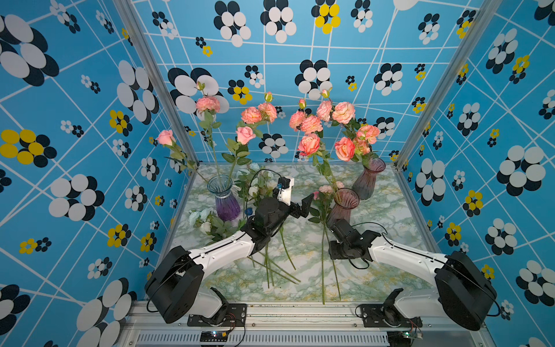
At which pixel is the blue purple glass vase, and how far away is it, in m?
(220, 185), 0.906 m
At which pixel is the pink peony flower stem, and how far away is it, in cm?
(344, 112), 73.9 cm
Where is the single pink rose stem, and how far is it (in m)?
(344, 147), 0.686 m
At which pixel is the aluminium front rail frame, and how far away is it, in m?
(268, 325), 0.746 m
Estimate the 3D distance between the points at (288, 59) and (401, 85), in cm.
50.5
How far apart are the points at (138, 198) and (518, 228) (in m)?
1.253
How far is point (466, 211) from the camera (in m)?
0.812
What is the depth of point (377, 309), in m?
0.760
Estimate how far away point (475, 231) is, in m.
0.772
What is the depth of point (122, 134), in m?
0.720
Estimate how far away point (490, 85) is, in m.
0.716
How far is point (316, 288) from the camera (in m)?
0.813
